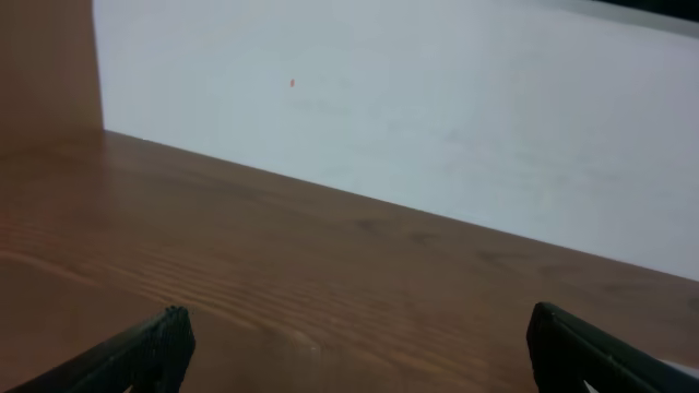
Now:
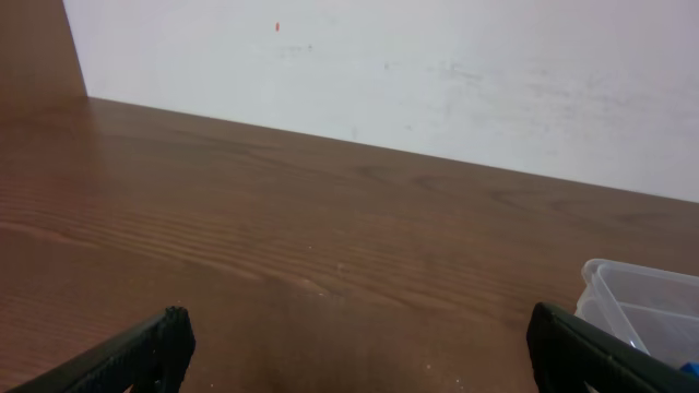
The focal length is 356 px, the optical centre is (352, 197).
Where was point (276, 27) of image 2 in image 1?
[291, 83]
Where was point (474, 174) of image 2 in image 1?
[468, 233]
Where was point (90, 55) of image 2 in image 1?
[113, 92]
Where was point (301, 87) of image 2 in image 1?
[309, 139]
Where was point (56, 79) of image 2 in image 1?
[78, 112]
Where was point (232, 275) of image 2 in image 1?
[228, 323]
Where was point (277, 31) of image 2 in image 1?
[292, 86]
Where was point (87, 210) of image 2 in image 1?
[94, 245]
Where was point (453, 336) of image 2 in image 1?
out of view
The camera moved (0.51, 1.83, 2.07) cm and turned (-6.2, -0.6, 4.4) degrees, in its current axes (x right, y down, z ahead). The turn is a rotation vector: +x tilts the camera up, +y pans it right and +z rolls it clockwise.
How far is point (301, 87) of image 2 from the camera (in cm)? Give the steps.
In image 1: (309, 139)
Lens distortion: small
Corrected for the turn = (309, 139) rotated by (6.2, 0.6, -4.4) degrees = (306, 102)
Shift in y = 102 − 87 = 15 px
Pixels from centre = 102 − 197 = -95 px
Depth = (focal length × move down − pixels from centre × move ahead) ÷ shift = (356 × 1.83 − (-95) × 2.07) ÷ 15 = (651.48 − (-196.65)) ÷ 15 = 848.13 ÷ 15 = 56.5 cm
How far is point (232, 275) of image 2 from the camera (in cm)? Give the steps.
In image 1: (228, 323)
Lens distortion: small
Corrected for the turn = (228, 323) rotated by (6.2, 0.6, -4.4) degrees = (244, 289)
Shift in y = 289 − 275 = 14 px
Pixels from centre = 289 − 197 = 92 px
Depth = (focal length × move down − pixels from centre × move ahead) ÷ shift = (356 × 1.83 − 92 × 2.07) ÷ 14 = (651.48 − 190.44) ÷ 14 = 461.04 ÷ 14 = 32.9 cm
